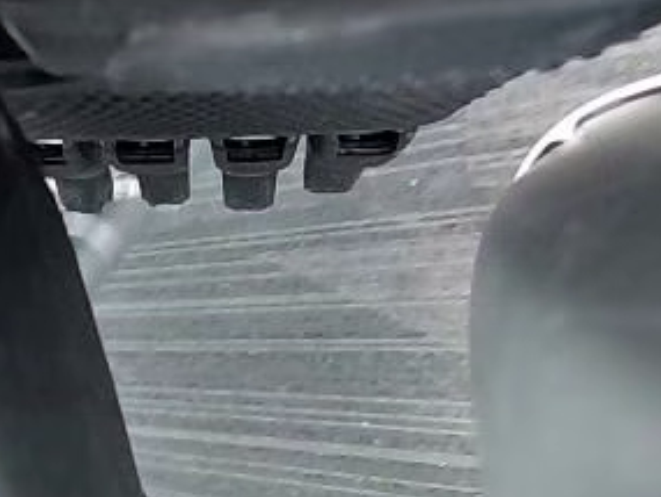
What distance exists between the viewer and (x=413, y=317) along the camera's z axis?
0.702 metres

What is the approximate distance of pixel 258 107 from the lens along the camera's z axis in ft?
0.295

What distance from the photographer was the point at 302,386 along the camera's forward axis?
0.761 metres

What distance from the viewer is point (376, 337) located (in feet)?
2.362

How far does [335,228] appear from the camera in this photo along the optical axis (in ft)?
2.387

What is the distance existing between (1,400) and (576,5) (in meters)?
0.058

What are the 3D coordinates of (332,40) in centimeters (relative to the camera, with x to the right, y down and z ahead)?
(0.0, -1.8, 6.4)

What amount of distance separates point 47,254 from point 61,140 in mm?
40

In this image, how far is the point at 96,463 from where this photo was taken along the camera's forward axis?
60 mm

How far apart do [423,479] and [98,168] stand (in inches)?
26.07

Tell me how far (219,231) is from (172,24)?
740mm

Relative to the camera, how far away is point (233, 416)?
0.806m

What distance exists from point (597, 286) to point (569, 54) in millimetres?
75

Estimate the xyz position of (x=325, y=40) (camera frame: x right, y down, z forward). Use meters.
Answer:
(-0.001, -0.018, 0.064)

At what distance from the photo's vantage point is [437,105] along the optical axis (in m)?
0.095

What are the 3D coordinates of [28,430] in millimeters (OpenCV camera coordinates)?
(-25, 15, 52)

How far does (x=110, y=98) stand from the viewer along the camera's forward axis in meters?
0.077
